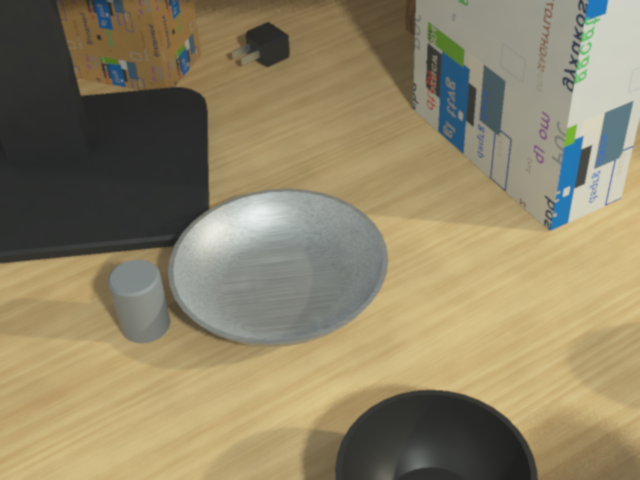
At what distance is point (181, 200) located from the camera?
626 mm

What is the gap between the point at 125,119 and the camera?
2.279ft

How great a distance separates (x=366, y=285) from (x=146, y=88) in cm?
27.9

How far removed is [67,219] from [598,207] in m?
0.343

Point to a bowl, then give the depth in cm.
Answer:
(278, 267), 58.5 cm

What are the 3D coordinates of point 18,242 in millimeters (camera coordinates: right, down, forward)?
(-191, 2, 603)

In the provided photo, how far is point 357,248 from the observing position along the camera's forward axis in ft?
1.903

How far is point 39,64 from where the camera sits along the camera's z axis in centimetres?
61.0

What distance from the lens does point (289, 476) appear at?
48.2 cm

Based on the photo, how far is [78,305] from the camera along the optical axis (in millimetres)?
575

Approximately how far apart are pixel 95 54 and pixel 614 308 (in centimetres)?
42.6

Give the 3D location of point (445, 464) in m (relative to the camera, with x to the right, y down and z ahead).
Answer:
(0.063, 0.112, 0.476)

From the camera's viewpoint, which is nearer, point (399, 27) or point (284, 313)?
point (284, 313)

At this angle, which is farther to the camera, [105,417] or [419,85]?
[419,85]

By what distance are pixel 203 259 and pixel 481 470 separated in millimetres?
213

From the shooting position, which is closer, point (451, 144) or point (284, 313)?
point (284, 313)

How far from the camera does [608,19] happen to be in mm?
508

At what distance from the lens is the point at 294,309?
55.9cm
